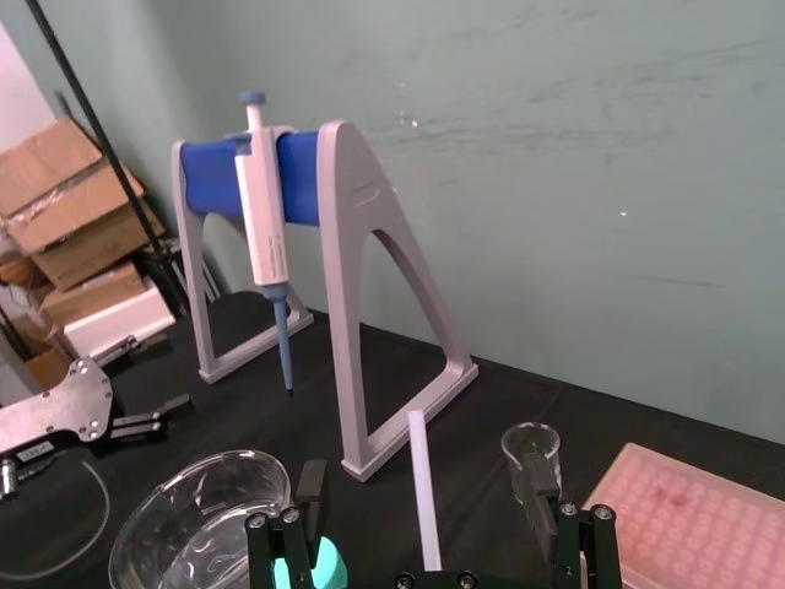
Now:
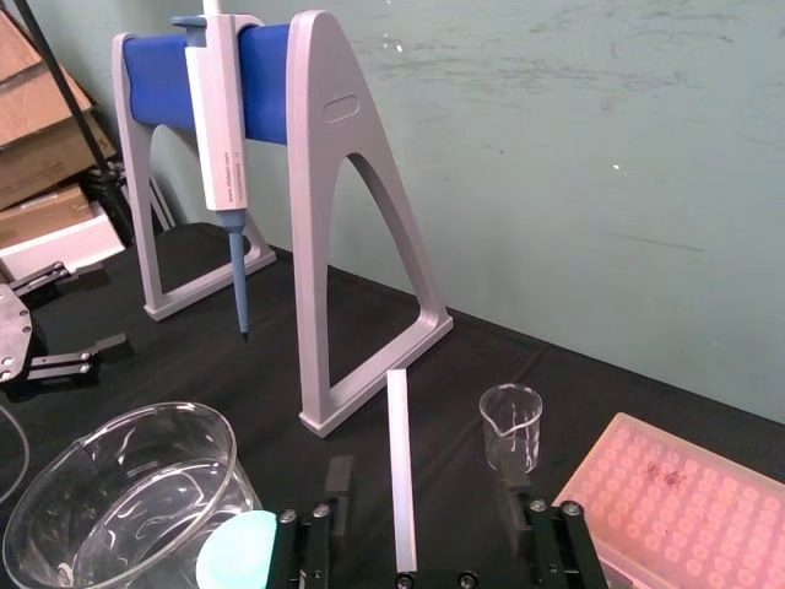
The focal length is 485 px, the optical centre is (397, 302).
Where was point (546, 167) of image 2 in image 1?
[558, 218]
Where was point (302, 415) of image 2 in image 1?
[344, 462]
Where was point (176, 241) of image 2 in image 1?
[223, 310]
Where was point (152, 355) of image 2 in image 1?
[208, 414]
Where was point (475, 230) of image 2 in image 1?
[498, 280]
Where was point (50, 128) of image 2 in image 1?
[109, 214]
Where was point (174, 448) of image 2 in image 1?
[238, 491]
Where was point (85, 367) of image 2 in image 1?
[156, 425]
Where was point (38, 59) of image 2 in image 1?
[99, 156]
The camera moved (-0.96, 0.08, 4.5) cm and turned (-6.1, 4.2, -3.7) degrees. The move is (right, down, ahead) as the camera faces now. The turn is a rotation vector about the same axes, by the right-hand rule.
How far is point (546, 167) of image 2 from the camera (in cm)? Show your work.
Match in image 1: (558, 218)
Lens distortion: small
With the camera's turn undone = (558, 218) rotated by (6.1, -4.2, 3.7) degrees = (529, 176)
Parallax in x = 529 - 546 = -17 px
Pixels from centre = 529 - 397 = 132 px
Depth = (focal length · move right - pixels from centre · move ahead) / parallax = (485 · (-0.96) - 132 · 4.5) / (-17) = (-465.6 - 594) / (-17) = -1059.6 / (-17) = 62.3 cm
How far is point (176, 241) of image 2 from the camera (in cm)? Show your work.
Match in image 1: (223, 310)
Lens distortion: small
With the camera's turn undone = (223, 310) rotated by (6.1, -4.2, 3.7) degrees = (182, 245)
Parallax in x = 182 - 176 = 6 px, too small to triangulate
Estimated depth ≈ 71.7 cm
